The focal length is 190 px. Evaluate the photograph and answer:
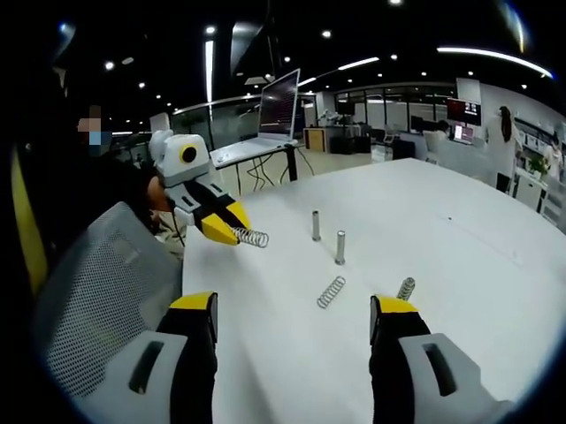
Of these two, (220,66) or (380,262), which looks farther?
(220,66)

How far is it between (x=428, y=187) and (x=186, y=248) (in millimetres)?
756

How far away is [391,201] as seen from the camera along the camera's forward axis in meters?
0.462

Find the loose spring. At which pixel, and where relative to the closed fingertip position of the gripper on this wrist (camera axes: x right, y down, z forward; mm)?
(331, 291), offset (52, 42, 117)

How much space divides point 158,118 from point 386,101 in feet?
23.120

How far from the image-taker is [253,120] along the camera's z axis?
17.410 ft

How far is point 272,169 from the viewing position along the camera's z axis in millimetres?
3727

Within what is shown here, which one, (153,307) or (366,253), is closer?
(153,307)

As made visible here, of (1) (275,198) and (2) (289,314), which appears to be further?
(1) (275,198)

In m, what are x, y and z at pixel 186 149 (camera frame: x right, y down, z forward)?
(-0.137, -0.087, 0.208)

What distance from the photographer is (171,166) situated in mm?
203

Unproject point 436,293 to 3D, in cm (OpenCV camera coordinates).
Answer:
(21.2, 11.3, 19.4)

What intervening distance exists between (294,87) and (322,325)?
0.591 meters

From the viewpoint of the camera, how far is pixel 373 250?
30.5 centimetres

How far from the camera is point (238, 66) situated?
597 millimetres

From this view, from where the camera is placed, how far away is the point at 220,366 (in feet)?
0.495

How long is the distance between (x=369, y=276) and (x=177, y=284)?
32.2 cm

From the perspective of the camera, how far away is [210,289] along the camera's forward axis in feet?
0.858
